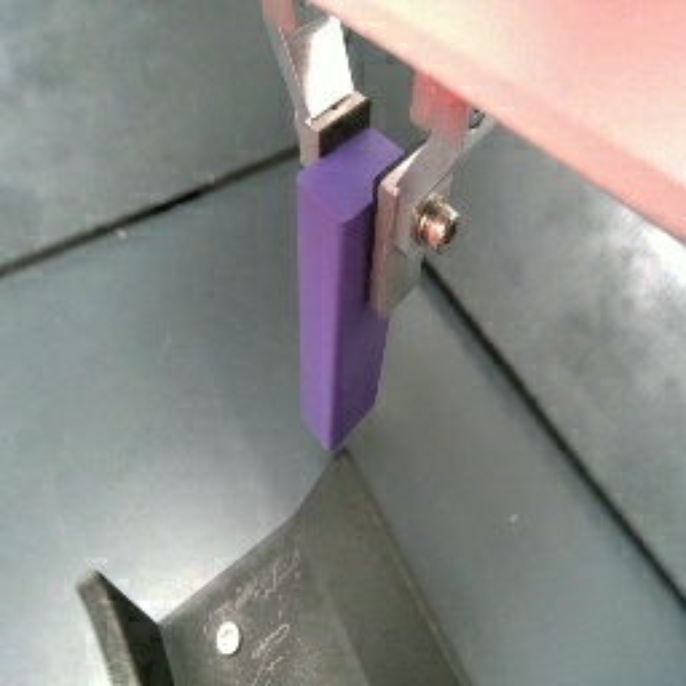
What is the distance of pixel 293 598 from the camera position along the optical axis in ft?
0.640

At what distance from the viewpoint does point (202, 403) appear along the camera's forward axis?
24.5 cm

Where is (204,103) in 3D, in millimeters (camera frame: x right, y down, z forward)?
(-98, -137, 314)

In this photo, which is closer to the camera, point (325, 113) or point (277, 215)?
point (325, 113)

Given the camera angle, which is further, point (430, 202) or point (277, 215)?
point (277, 215)

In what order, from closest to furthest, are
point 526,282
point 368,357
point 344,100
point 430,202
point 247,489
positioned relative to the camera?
point 430,202 < point 344,100 < point 368,357 < point 247,489 < point 526,282

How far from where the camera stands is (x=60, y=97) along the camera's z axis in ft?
0.901

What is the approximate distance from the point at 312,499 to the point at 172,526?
0.073m

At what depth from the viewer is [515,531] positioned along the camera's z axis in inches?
8.77

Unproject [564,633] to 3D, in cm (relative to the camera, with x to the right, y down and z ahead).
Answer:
(11.1, 10.5, 20.2)

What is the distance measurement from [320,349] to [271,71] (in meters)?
0.244

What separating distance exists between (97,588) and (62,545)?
3.76 inches

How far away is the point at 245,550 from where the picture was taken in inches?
8.26

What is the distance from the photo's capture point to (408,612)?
0.563ft

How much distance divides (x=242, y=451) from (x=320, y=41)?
0.541ft

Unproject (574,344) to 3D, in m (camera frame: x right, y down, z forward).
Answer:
(0.138, -0.001, 0.240)

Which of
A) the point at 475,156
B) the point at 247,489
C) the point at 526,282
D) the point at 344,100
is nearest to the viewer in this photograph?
the point at 344,100

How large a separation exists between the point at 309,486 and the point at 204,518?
5.5 centimetres

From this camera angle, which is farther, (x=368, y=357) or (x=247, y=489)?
(x=247, y=489)

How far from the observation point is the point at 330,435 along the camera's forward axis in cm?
18.8

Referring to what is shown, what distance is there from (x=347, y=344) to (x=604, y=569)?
0.571 ft

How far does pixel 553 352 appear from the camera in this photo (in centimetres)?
24.5

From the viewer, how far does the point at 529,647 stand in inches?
7.80
